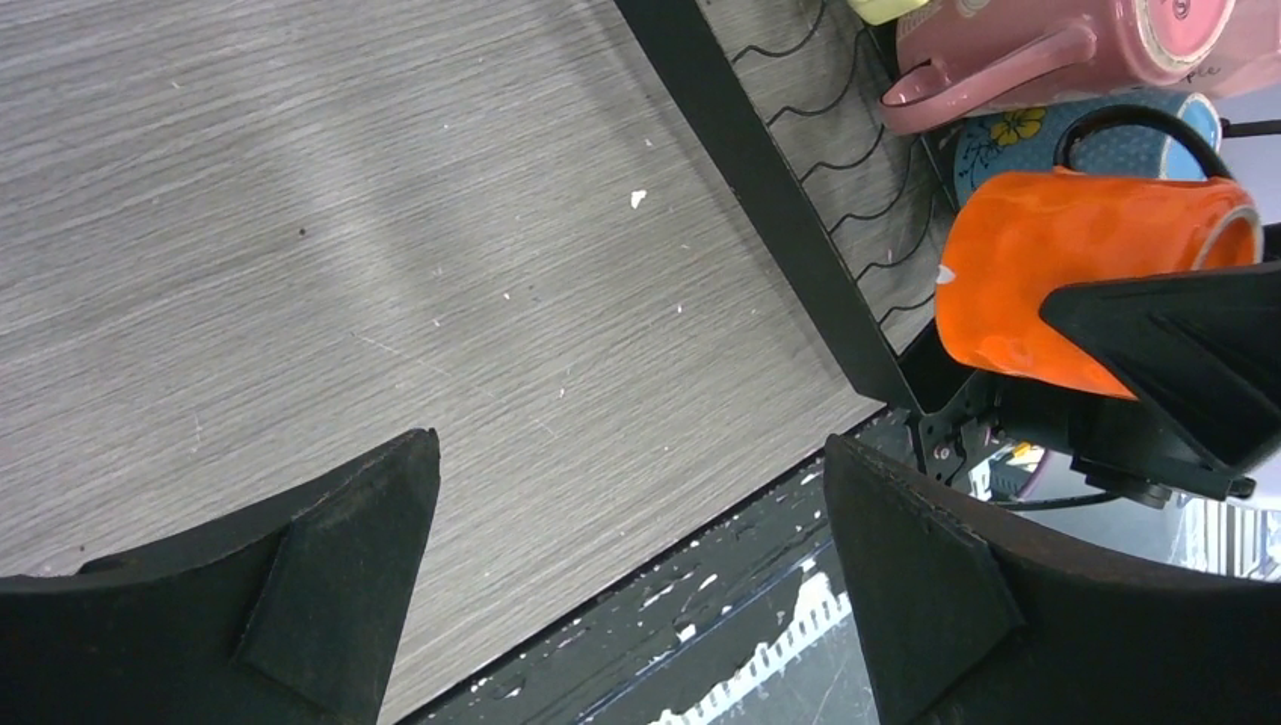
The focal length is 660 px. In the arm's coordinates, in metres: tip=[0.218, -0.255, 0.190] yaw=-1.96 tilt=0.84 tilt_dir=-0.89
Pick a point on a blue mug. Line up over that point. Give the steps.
Blue mug: pixel (1006, 139)
Where the gripper would land: (452, 351)
Offset right in the picture ≈ 0.292 m
Offset up in the picture ≈ 0.109 m
Picture right, in the arm's axes = (cos(yaw), sin(yaw)) = (cos(-1.96), sin(-1.96)) = (-0.379, -0.925)
Picture up, in the arm's axes = (-sin(yaw), cos(yaw)) = (0.925, -0.379)
Move = offset right * picture right + offset up * picture up = 0.292 * (-0.379, -0.925) + 0.109 * (0.925, -0.379) = (-0.010, -0.311) m
New position = tip + move = (0.218, -0.255) + (-0.010, -0.311) = (0.208, -0.566) m
Length of the move = sqrt((-0.010)^2 + (-0.311)^2) = 0.311 m
Lined up to begin with (within 0.02 m)? 0.311 >= 0.02, so no
